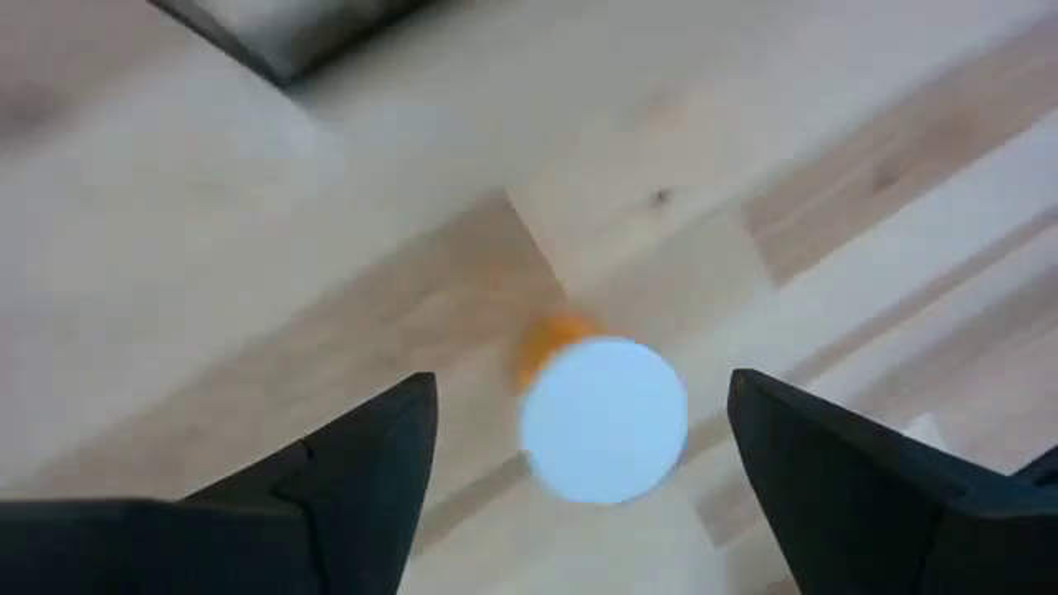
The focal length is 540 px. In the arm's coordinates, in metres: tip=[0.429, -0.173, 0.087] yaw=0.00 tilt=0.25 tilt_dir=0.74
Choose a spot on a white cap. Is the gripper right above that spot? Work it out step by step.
White cap: pixel (604, 405)
Going straight down, the gripper lands at: (558, 364)
Offset right in the picture ≈ 0.011 m
Offset up in the picture ≈ -0.011 m
Picture right, in the arm's axes = (cos(yaw), sin(yaw)) = (cos(0.00), sin(0.00)) = (1.000, 0.000)
Picture up, in the arm's axes = (-sin(yaw), cos(yaw)) = (0.000, 1.000)
Move = offset right * picture right + offset up * picture up = 0.011 * (1.000, 0.000) + (-0.011) * (0.000, 1.000) = (0.011, -0.011) m
New position = tip + move = (0.429, -0.173) + (0.011, -0.011) = (0.440, -0.184) m
Distance to move = sqrt(0.011^2 + (-0.011)^2) = 0.016 m
Lined up (within 0.02 m)? 0.016 < 0.02, so yes
